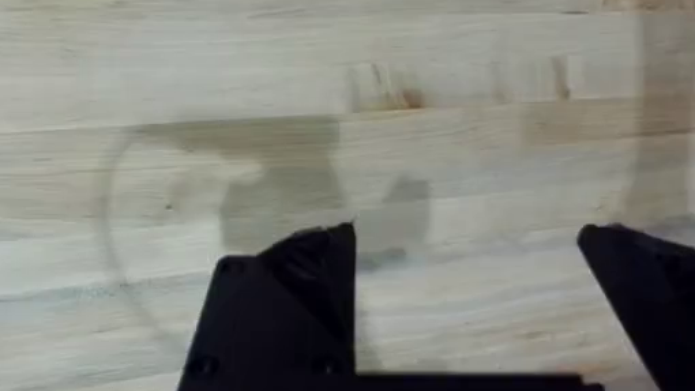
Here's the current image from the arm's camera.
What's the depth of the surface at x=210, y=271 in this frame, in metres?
0.464
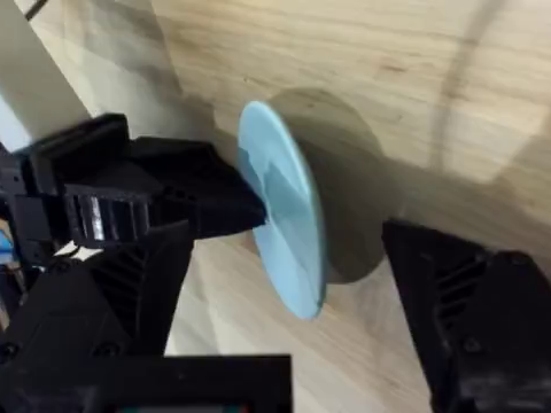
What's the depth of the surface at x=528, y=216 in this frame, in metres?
0.159
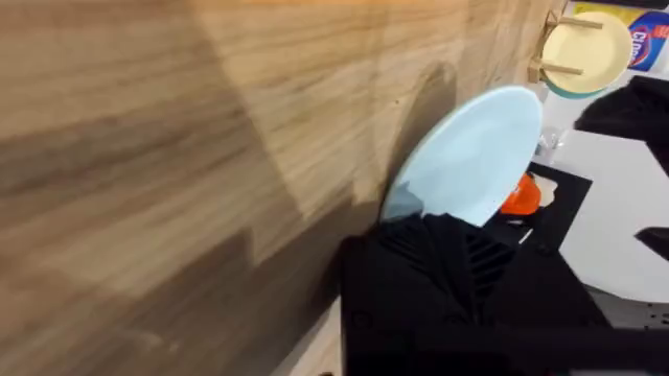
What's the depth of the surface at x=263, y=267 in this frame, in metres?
0.108
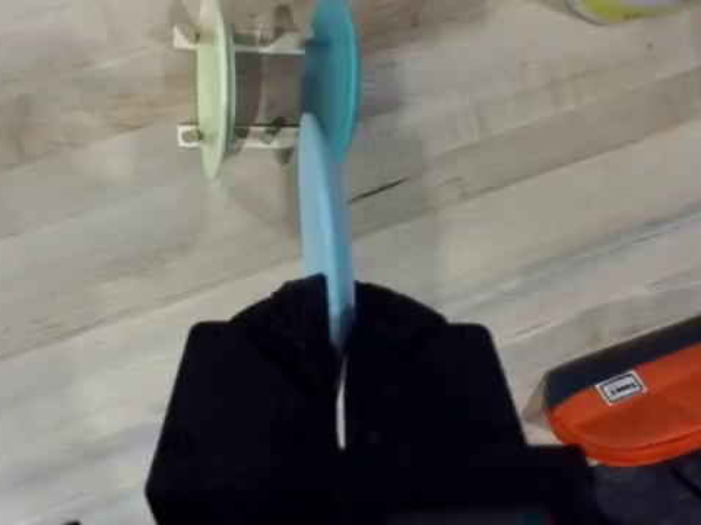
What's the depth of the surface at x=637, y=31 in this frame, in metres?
0.445
